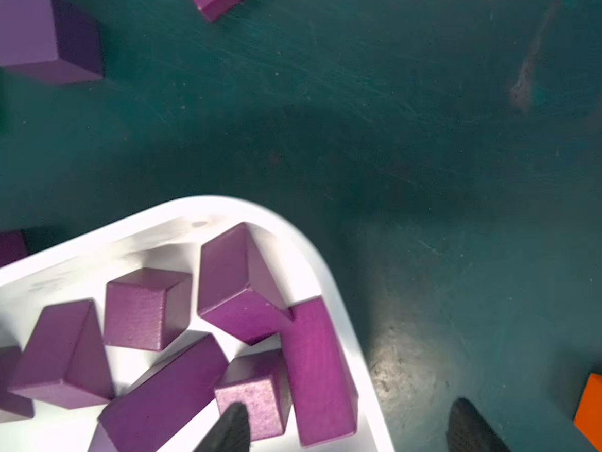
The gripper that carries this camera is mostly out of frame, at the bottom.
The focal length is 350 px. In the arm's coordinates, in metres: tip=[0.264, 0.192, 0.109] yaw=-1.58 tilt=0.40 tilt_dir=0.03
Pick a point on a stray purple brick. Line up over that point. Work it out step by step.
Stray purple brick: pixel (61, 375)
Going straight down, the gripper lands at: (343, 373)
Offset right in the image ≈ -0.135 m
Offset up in the image ≈ -0.019 m
Image right, in the arm's axes = (cos(yaw), sin(yaw)) = (cos(-1.58), sin(-1.58)) = (-0.009, -1.000)
Image up, in the arm's axes = (-sin(yaw), cos(yaw)) = (1.000, -0.009)
Move = offset right × image right + offset up × image up = -0.135 × (-0.009, -1.000) + (-0.019) × (1.000, -0.009) = (-0.018, 0.135) m
Goal = tip + move = (0.264, 0.192) + (-0.018, 0.135) = (0.246, 0.327) m
Distance to move = √((-0.018)² + 0.135²) = 0.136 m
Already lined up (within 0.02 m)? 0.136 ≥ 0.02, so no
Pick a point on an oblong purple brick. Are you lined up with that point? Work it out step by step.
Oblong purple brick: pixel (322, 385)
Going straight down, the gripper lands at: (343, 373)
Offset right in the image ≈ -0.011 m
Offset up in the image ≈ -0.024 m
Image right, in the arm's axes = (cos(yaw), sin(yaw)) = (cos(-1.58), sin(-1.58)) = (-0.009, -1.000)
Image up, in the arm's axes = (-sin(yaw), cos(yaw)) = (1.000, -0.009)
Move = offset right × image right + offset up × image up = -0.011 × (-0.009, -1.000) + (-0.024) × (1.000, -0.009) = (-0.024, 0.011) m
Goal = tip + move = (0.264, 0.192) + (-0.024, 0.011) = (0.240, 0.203) m
Distance to move = √((-0.024)² + 0.011²) = 0.026 m
Lined up (within 0.02 m)? 0.026 ≥ 0.02, so no
